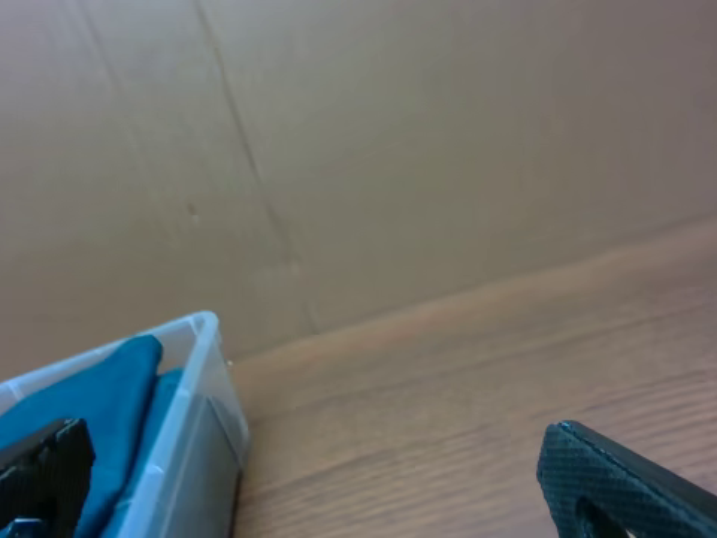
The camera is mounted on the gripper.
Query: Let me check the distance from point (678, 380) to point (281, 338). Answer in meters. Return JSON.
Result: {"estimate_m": 0.46}
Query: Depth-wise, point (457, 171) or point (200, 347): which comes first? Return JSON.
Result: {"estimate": "point (200, 347)"}
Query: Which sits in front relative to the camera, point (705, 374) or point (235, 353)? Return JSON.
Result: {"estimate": "point (705, 374)"}
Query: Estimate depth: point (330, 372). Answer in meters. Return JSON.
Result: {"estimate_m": 0.58}
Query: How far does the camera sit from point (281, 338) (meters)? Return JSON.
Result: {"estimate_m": 0.69}
